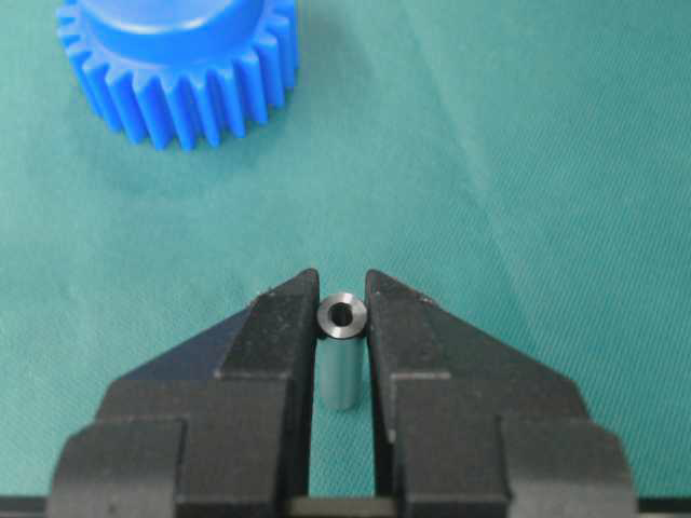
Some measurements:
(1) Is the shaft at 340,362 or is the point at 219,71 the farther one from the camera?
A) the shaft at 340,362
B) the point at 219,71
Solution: B)
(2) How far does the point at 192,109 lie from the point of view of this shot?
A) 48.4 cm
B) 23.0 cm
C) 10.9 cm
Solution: B)
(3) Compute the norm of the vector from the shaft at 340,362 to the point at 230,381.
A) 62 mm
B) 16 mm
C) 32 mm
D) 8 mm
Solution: A)
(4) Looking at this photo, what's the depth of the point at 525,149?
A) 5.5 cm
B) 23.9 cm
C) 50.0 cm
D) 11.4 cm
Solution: B)
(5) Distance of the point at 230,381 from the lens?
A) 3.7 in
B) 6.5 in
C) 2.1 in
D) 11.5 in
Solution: A)
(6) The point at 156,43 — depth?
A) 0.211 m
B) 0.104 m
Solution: A)
